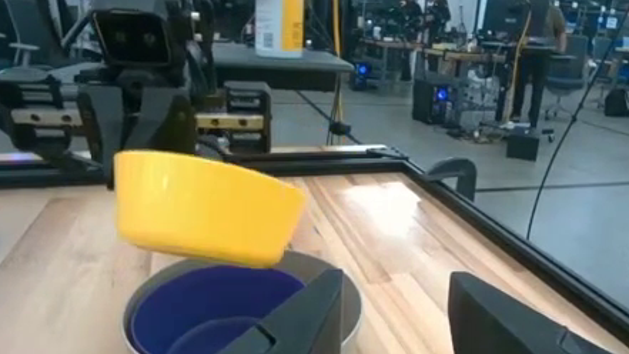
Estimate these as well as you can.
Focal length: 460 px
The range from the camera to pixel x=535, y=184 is 139.7 in.
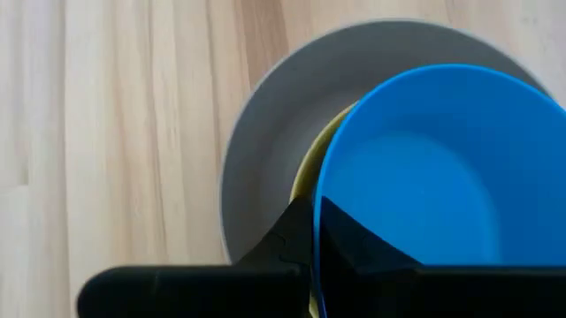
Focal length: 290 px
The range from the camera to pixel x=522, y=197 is 4.8 in.
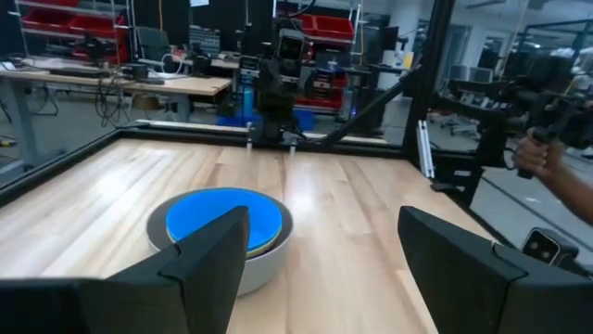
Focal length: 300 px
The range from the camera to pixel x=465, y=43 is 166.8 in.
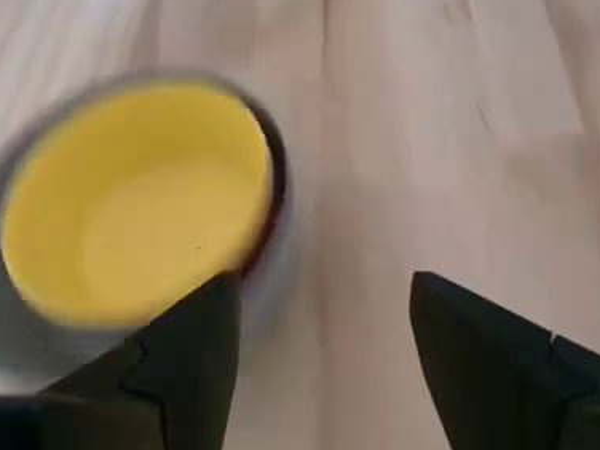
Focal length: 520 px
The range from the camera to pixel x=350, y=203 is 10.3 in.
